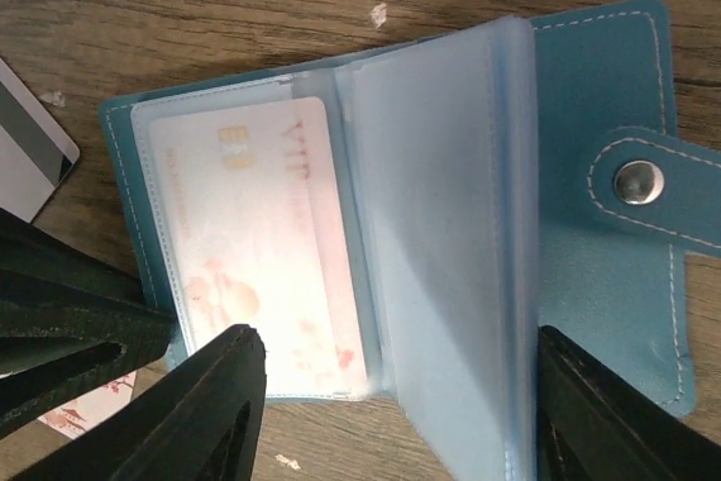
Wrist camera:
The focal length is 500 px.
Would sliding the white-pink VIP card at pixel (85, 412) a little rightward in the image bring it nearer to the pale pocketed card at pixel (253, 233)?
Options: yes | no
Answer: yes
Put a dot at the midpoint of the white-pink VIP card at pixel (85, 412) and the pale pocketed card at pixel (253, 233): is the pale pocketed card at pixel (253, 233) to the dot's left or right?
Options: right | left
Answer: right
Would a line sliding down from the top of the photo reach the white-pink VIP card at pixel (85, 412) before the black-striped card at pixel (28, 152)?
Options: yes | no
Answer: no
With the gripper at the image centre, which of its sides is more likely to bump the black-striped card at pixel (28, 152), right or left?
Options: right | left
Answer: left
